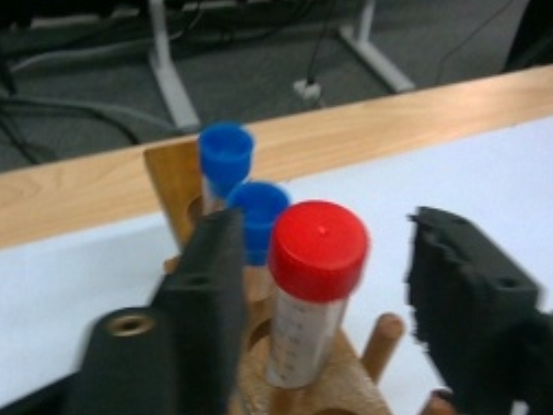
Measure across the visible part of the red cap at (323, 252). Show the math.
True size ~ 1.7 cm
Edges: (270, 243), (363, 259)
Apparent size = sqrt((363 - 270)**2 + (259 - 243)**2) = 94 px
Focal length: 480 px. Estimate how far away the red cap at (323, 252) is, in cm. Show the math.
Depth = focal length * true size / apparent size = 480 * 1.7 / 94 = 8.7 cm
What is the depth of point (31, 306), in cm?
23.5
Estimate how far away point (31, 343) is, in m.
0.221
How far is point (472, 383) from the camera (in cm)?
7.9
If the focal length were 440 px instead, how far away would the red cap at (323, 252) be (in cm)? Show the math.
Depth = focal length * true size / apparent size = 440 * 1.7 / 94 = 8.0 cm
